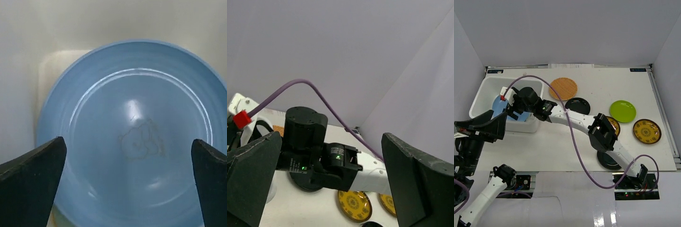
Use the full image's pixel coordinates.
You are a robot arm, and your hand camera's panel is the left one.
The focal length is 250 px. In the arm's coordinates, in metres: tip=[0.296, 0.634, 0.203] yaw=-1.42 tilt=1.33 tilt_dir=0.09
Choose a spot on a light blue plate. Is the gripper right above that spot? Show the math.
Light blue plate: at (141, 145)
Where the gripper would land: (103, 180)
Gap right in the image ≈ 0.039 m
Gap up in the image ≈ 0.040 m
Image right, in the arm's axes = (cos(yaw), sin(yaw)) = (cos(-1.42), sin(-1.42)) = (0.150, -0.989)
Image up, in the arm's axes = (-sin(yaw), cos(yaw)) = (0.989, 0.150)
Move = gap right × image right + gap up × image up = 0.039 × (0.150, -0.989) + 0.040 × (0.989, 0.150) = (0.045, -0.033) m
Target = tip + move = (0.296, 0.634) + (0.045, -0.033) = (0.341, 0.601) m
Distance to move = √(0.045² + (-0.033)²) = 0.056 m
Lined up (within 0.02 m)? 0.056 ≥ 0.02, so no
